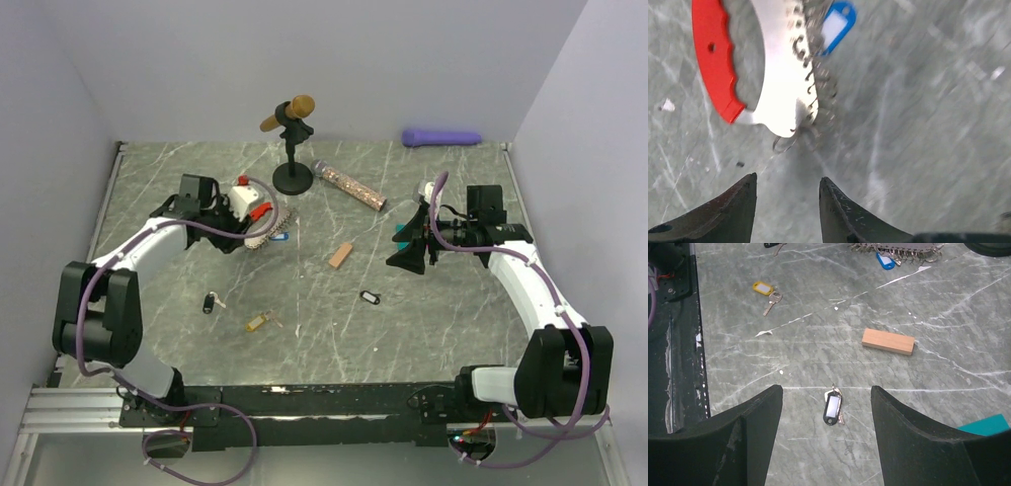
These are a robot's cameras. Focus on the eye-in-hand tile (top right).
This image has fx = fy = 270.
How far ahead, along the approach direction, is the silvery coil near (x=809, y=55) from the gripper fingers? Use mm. 103 mm
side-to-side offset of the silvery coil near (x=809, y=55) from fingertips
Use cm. 1.3 cm to the right
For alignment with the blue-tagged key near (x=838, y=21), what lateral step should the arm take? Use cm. 3.5 cm to the right
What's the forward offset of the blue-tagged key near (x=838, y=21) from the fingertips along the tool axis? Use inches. 4.7 in
